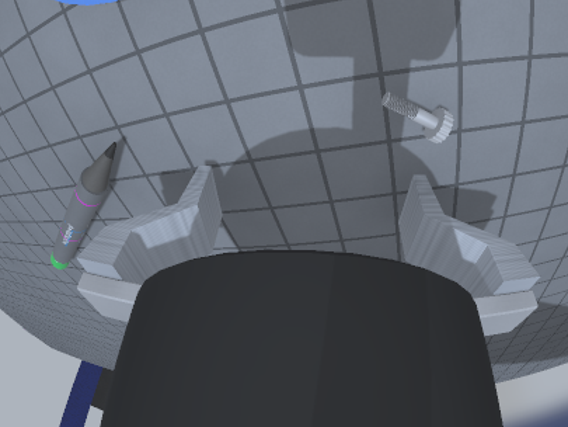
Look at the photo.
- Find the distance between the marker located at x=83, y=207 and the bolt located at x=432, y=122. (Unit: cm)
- 13.0 cm or so.
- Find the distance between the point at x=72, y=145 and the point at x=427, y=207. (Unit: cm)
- 13.1 cm or so.
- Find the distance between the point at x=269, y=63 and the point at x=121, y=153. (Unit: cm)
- 6.8 cm or so.
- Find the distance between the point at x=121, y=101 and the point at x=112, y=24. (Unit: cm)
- 2.6 cm or so.
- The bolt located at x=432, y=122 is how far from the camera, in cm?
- I'd say 8.0 cm.
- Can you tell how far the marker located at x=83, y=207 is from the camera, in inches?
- It's about 4.8 in away.
